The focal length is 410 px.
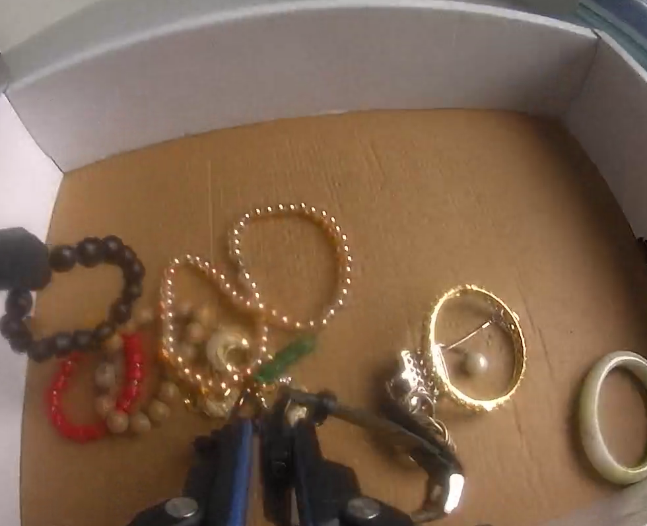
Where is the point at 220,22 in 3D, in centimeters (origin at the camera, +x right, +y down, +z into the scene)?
(-5.8, -15.6, 22.0)

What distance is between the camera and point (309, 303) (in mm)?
222

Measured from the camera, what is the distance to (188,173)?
0.28 meters

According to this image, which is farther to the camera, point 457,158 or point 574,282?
point 457,158

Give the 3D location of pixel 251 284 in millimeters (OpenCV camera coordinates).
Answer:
(-40, 12, 226)

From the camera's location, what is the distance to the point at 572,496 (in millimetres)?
165

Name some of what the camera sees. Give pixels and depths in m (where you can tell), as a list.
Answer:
- dark strap [379,426]
- white cardboard box [307,57]: 0.256 m
- dark bead bracelet [90,299]
- red bead bracelet [95,385]
- jade bangle [624,418]
- gold bangle [477,352]

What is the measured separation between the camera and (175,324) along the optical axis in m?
0.21

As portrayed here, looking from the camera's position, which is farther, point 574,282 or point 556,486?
point 574,282

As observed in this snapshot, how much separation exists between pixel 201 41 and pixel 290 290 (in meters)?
0.17

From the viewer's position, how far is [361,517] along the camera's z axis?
0.223 ft

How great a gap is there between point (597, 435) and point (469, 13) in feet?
0.90

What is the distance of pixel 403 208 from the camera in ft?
0.84

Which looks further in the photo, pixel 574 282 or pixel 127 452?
pixel 574 282

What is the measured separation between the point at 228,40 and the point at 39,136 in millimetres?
161

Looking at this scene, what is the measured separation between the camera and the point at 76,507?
0.523 feet

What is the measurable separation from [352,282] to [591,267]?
0.560 ft

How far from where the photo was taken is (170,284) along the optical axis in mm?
225
